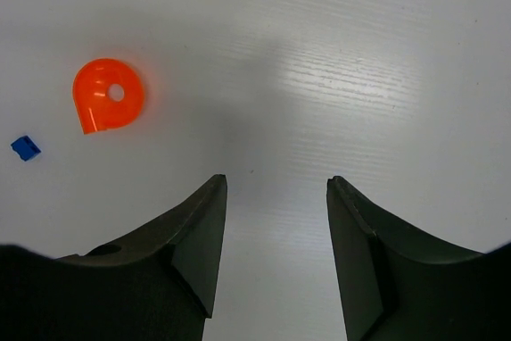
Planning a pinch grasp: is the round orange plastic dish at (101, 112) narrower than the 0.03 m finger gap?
no

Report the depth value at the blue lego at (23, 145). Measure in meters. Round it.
~0.25 m

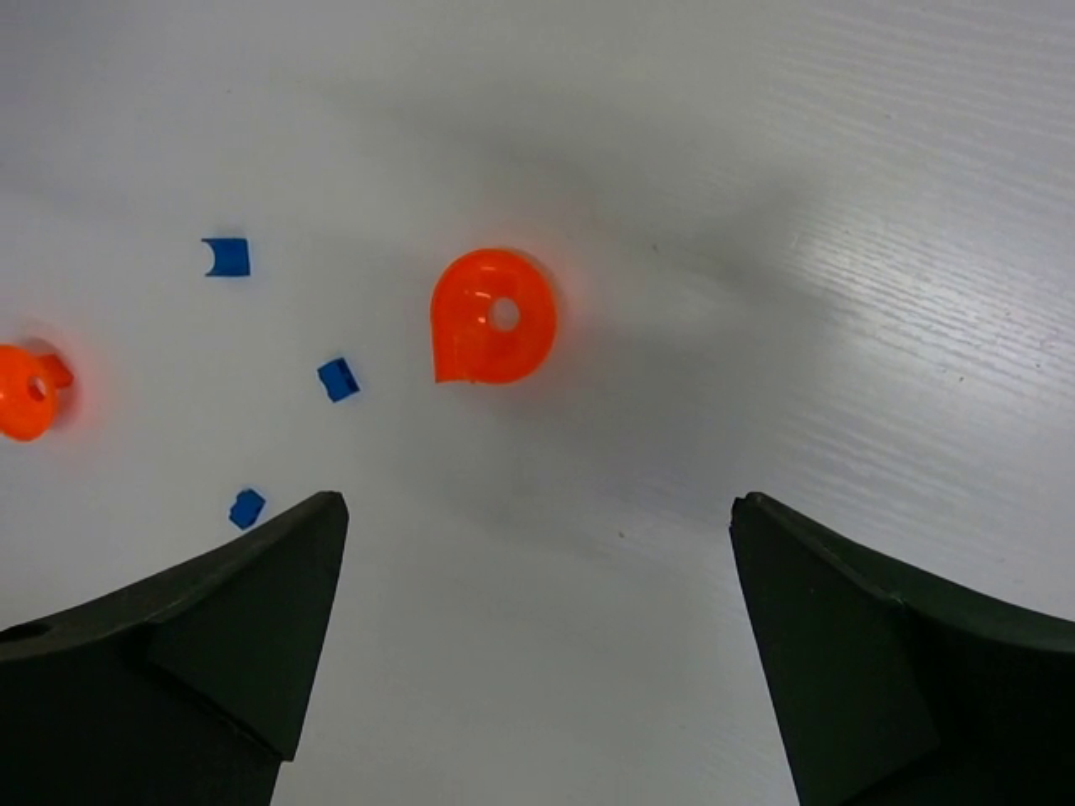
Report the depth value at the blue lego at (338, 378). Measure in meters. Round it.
~0.27 m

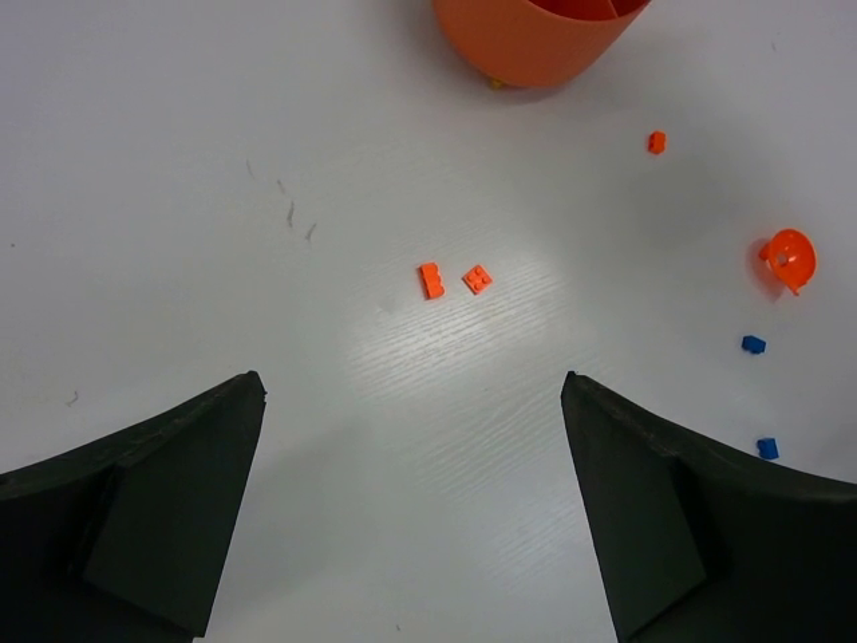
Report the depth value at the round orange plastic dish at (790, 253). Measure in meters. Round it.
~0.43 m

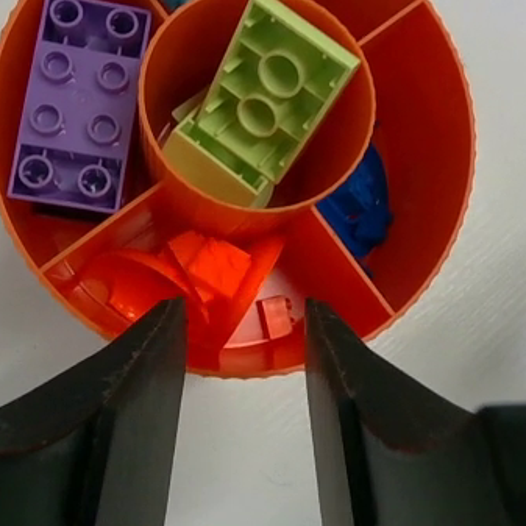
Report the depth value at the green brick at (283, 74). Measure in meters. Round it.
~0.17 m

